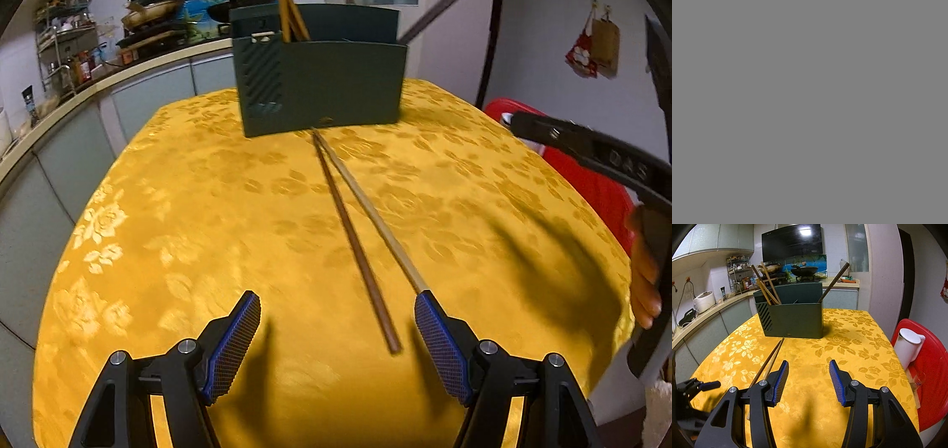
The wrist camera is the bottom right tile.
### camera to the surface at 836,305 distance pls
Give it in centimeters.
96.8

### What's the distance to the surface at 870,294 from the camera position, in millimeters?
615

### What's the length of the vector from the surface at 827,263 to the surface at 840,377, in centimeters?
152.5

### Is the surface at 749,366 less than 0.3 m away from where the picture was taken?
Yes

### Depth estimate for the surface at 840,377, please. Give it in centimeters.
8.6

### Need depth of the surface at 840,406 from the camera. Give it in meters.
0.149

